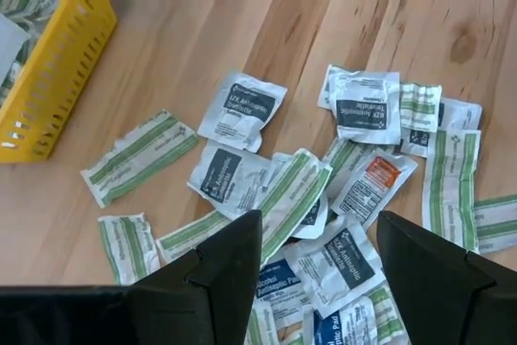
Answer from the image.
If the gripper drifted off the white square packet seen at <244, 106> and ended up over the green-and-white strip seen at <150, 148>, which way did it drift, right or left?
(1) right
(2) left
2
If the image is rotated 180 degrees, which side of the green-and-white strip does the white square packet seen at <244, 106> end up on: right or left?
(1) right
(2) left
2
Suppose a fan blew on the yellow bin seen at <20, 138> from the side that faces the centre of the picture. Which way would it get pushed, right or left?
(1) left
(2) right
1
